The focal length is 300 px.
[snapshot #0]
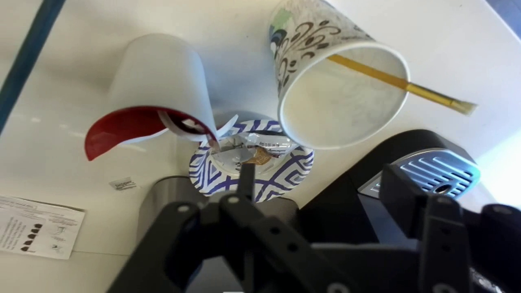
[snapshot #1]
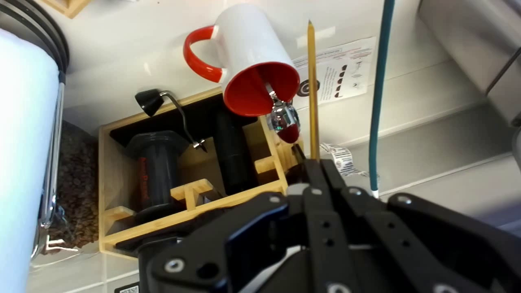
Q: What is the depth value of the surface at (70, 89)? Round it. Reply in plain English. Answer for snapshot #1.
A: The depth is 40 cm.
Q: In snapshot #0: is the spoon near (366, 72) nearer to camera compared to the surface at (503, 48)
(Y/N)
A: Y
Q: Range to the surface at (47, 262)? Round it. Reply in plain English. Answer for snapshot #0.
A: Roughly 47 cm from the viewpoint.
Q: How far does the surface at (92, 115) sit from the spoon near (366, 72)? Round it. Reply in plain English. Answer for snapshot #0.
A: Looks like 26 cm.
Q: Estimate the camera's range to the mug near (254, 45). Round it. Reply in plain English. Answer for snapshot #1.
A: It's roughly 32 cm from the lens.
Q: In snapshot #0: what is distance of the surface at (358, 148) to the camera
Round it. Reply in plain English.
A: Approximately 41 cm.
